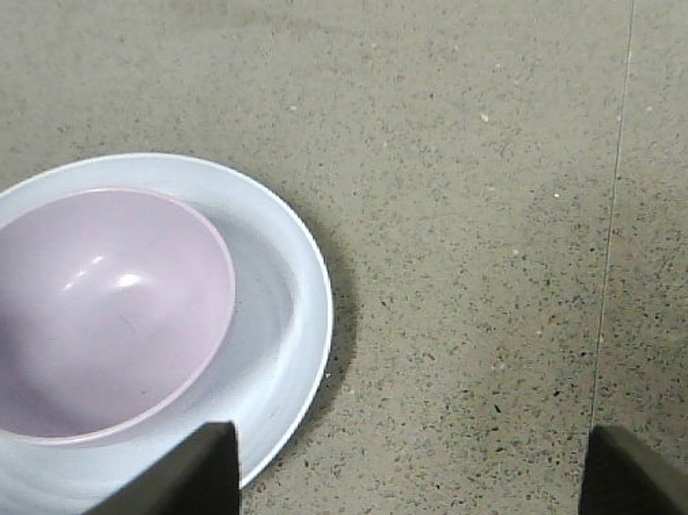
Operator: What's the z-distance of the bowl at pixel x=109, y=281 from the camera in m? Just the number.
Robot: 0.366
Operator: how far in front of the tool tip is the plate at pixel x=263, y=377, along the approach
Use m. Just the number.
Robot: 0.204
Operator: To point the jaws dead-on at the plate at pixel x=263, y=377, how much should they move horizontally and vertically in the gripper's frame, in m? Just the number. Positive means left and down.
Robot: 0.077, 0.086
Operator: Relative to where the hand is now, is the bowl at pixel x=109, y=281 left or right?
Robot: left
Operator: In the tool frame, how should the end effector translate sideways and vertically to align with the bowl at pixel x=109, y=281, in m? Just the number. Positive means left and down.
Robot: 0.165, 0.049
